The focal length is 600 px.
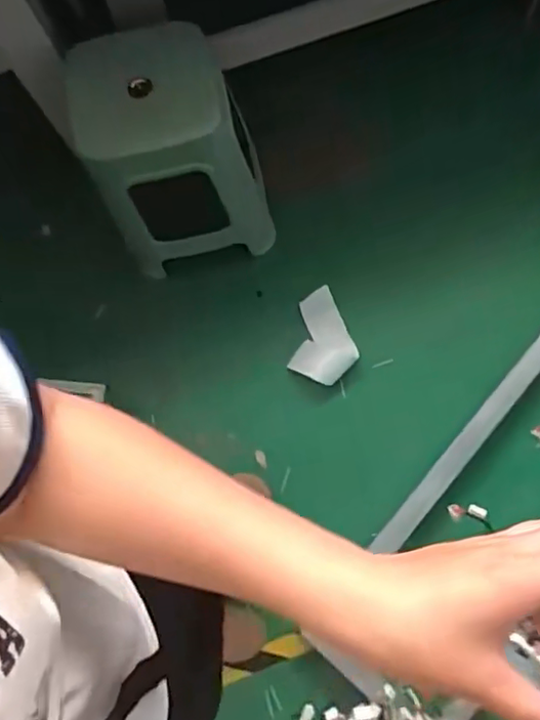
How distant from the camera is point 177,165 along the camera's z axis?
1.111m

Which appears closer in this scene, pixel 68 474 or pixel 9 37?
pixel 68 474

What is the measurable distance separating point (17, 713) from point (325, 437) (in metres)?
2.320

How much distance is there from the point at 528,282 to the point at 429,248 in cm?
40.7

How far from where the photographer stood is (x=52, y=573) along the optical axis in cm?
41.7

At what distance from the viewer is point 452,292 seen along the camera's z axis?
7.502ft

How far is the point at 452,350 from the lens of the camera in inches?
92.60

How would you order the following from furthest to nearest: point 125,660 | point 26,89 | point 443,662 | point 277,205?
1. point 277,205
2. point 26,89
3. point 125,660
4. point 443,662

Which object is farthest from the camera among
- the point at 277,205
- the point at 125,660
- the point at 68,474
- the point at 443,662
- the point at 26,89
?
the point at 277,205

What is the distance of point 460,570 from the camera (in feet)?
0.954

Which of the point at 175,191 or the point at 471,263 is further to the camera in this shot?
the point at 471,263

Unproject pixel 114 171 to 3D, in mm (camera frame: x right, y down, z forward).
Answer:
(-291, -360, 1148)

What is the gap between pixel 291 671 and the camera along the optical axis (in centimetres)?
125.1

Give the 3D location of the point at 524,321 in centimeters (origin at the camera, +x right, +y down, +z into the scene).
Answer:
(94.5, -14.7, 212.7)

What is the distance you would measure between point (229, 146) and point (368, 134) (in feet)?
3.120

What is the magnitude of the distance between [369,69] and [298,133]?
0.955ft

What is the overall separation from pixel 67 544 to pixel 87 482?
0.129 feet

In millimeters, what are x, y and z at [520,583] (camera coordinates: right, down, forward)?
(119, 105, 277)

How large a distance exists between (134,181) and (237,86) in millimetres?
477

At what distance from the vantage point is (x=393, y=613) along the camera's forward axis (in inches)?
11.44

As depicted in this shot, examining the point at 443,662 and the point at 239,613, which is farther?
the point at 239,613

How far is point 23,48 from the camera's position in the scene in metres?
1.160

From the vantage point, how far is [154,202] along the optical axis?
4.059 ft
